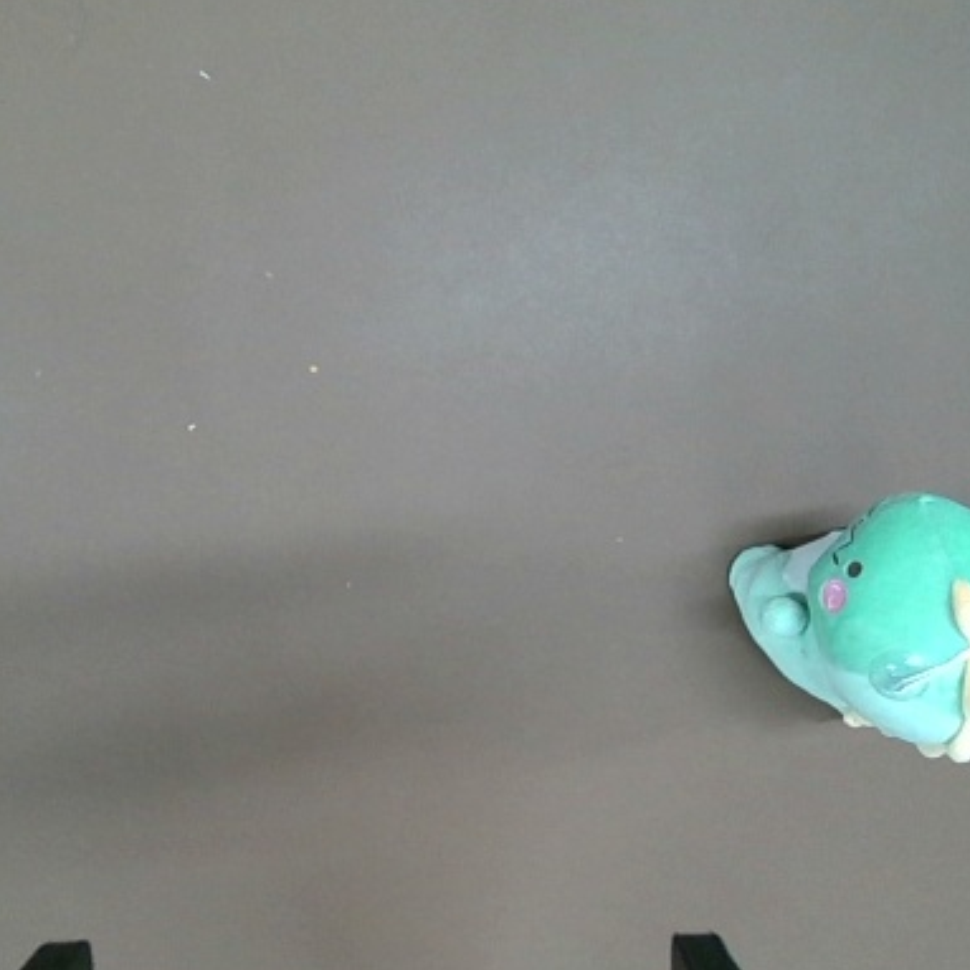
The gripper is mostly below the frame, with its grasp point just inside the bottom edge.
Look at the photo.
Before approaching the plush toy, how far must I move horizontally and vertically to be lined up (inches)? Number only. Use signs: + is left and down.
(-8.9, -0.6)
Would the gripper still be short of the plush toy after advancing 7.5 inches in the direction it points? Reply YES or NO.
YES.
